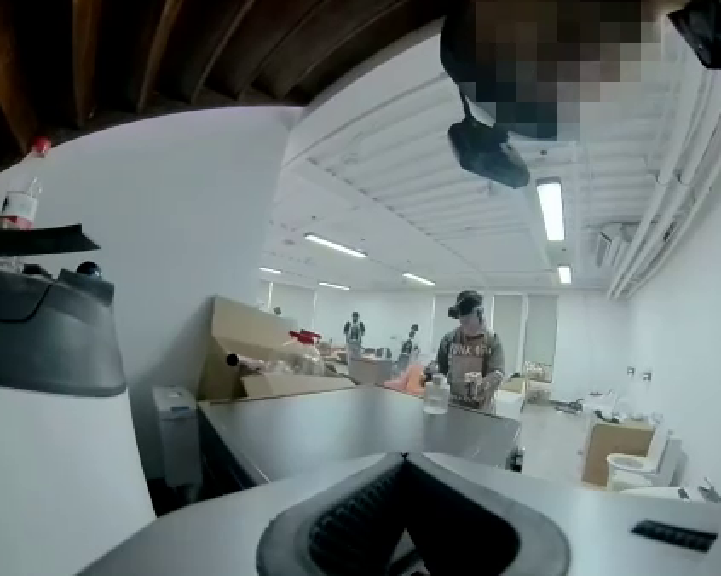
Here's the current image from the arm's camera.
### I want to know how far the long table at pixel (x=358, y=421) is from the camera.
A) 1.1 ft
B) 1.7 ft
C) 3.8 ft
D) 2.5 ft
B

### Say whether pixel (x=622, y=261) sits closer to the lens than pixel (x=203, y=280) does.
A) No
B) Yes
A

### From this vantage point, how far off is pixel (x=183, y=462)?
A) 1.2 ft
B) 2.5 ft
B

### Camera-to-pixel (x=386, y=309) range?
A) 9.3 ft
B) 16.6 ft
B

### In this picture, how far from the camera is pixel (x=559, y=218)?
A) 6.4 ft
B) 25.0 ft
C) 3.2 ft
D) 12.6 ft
A

